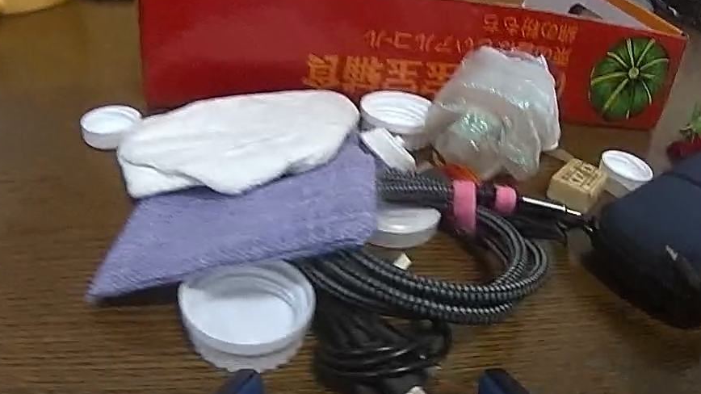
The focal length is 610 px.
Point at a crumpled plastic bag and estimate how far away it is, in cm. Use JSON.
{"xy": [498, 115], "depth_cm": 25.4}
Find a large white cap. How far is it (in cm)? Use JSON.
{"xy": [248, 312], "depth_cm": 17.7}
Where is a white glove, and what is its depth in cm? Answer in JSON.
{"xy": [240, 147], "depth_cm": 24.6}
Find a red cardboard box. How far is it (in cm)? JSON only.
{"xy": [409, 58], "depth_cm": 31.1}
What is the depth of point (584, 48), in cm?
32.3
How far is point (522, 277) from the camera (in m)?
0.19
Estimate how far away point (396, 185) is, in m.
0.23
